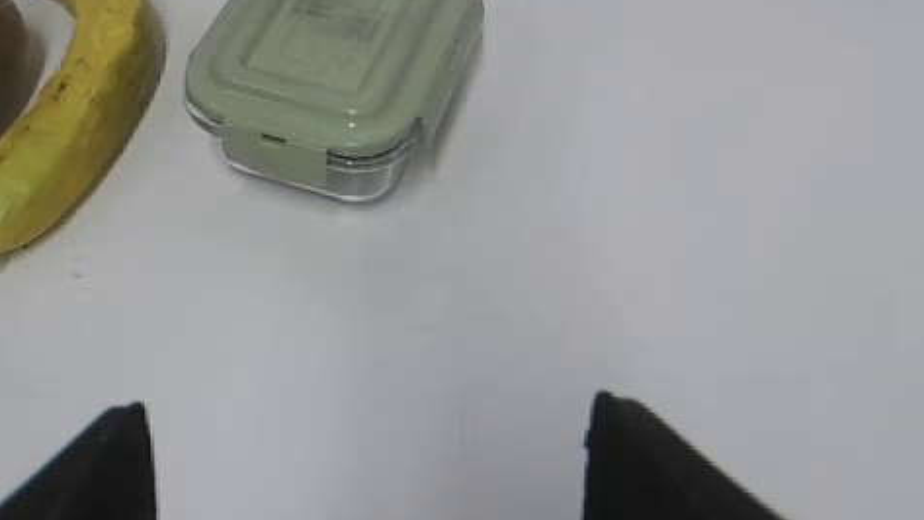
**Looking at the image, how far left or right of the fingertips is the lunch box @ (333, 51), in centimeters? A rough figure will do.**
1 to the left

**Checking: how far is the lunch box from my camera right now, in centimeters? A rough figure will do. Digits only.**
41

